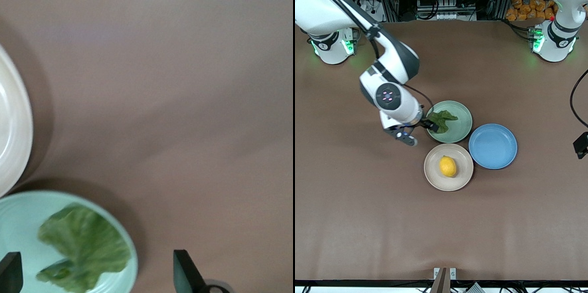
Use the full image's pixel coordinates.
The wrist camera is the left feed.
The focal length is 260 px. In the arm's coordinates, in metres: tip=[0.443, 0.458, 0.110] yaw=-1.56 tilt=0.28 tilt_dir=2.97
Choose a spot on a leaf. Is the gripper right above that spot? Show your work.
Leaf: at (87, 246)
Where the gripper would land: (109, 175)
Offset right in the picture ≈ -0.025 m
Offset up in the picture ≈ -0.082 m
Picture right, in the arm's axes = (cos(yaw), sin(yaw)) = (cos(-1.56), sin(-1.56)) = (0.011, -1.000)
Picture up, in the arm's axes = (-sin(yaw), cos(yaw)) = (1.000, 0.011)
Move = offset right · picture right + offset up · picture up = -0.025 · (0.011, -1.000) + (-0.082) · (1.000, 0.011) = (-0.082, 0.024) m
Target = tip + move = (0.443, 0.458) + (-0.082, 0.024) = (0.361, 0.482) m
Length of the move = √((-0.082)² + 0.024²) = 0.085 m
Lined up (within 0.02 m)? 0.085 ≥ 0.02, so no
